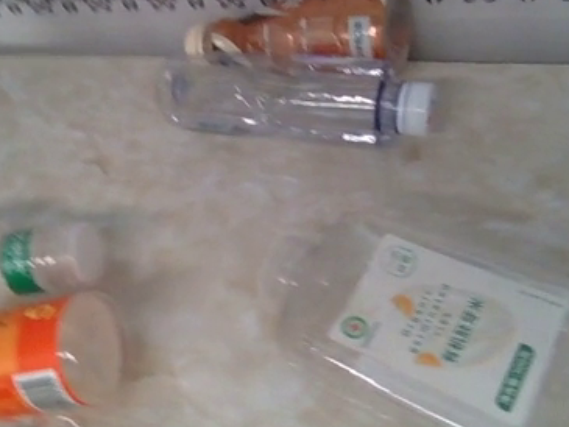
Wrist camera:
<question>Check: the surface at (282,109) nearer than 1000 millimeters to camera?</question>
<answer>yes</answer>
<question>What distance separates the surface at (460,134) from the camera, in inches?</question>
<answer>15.3 inches</answer>
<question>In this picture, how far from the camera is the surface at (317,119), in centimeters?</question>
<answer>39.5 centimeters</answer>
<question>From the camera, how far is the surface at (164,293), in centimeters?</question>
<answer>37.2 centimeters</answer>
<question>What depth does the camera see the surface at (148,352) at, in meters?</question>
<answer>0.351 meters</answer>
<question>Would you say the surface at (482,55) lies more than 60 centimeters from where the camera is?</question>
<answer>no</answer>
